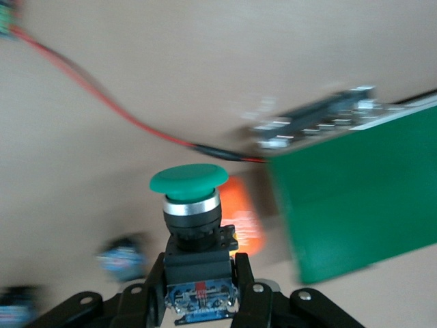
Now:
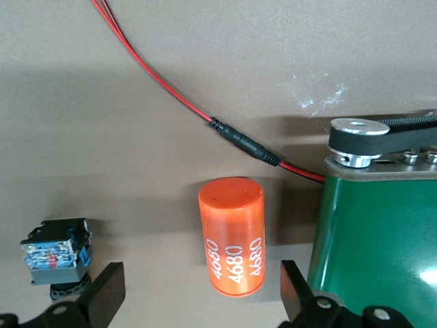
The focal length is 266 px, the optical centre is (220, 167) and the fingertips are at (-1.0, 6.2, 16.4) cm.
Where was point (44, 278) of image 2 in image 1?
[113, 276]
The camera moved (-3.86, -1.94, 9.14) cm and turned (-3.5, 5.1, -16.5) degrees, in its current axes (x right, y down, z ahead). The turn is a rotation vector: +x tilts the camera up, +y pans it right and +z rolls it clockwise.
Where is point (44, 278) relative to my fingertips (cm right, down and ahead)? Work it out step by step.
Same point in image 1: (113, 276)
Lens distortion: small
With the camera's turn undone = (113, 276) rotated by (3.5, -5.1, 16.5) degrees = (62, 223)
Shift in y = 223 - 278 = -55 px
Pixels from centre = 223 - 167 = 56 px
Depth = (focal length * move down - pixels from centre * move ahead) / shift = (266 * (-1.94) - 56 * 9.14) / (-55) = (-516.04 - 511.84) / (-55) = -1027.88 / (-55) = 18.7 cm
Right of the camera: about -12.6 cm
Down from the camera: about 7.9 cm
Offset = (right, down, depth) - fingertips = (-12.6, 7.9, 18.7) - (-1.0, 6.2, 16.4) = (-11.6, 1.7, 2.3) cm
Between the fingers? no
